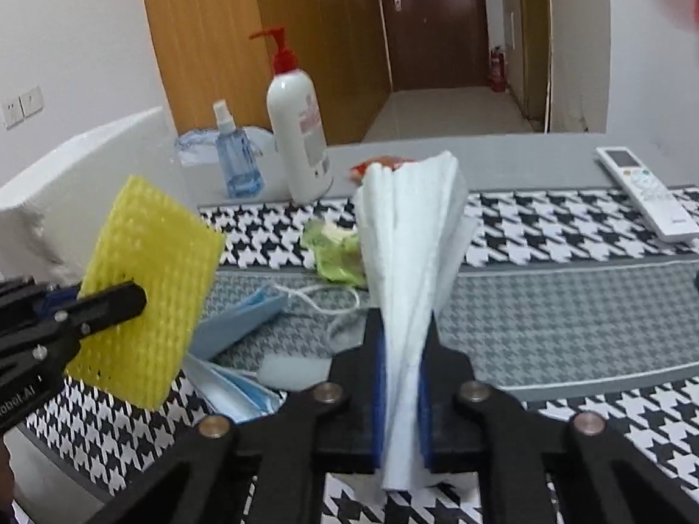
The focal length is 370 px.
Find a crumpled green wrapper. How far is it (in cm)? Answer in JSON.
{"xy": [337, 253], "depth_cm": 28.4}
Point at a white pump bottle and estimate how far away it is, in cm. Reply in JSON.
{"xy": [297, 138], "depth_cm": 37.6}
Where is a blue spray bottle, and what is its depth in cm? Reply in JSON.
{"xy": [236, 161], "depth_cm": 43.5}
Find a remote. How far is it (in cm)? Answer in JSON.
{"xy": [649, 191], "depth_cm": 31.6}
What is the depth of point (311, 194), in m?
0.412
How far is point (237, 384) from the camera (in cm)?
18.7
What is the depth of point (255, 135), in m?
1.413
